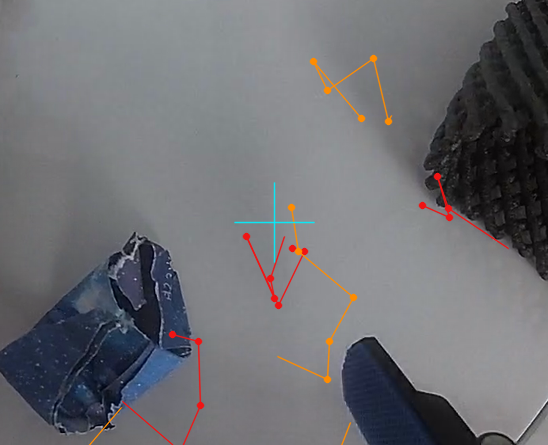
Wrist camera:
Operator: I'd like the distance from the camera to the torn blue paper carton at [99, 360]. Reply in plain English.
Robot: Its depth is about 10.0cm.
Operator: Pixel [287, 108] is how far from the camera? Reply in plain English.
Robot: 15.6cm from the camera.
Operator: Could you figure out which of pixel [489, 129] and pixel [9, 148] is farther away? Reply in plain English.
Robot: Pixel [9, 148] is the more distant one.
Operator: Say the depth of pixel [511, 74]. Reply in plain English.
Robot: 12.5cm or so.
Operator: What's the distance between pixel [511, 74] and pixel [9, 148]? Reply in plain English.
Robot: Roughly 16.0cm in a straight line.
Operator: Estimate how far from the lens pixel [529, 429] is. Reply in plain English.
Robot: 13.4cm.
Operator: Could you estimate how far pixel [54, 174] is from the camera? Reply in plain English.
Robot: Roughly 14.3cm from the viewpoint.
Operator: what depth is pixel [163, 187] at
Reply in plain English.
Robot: Its depth is about 14.5cm.
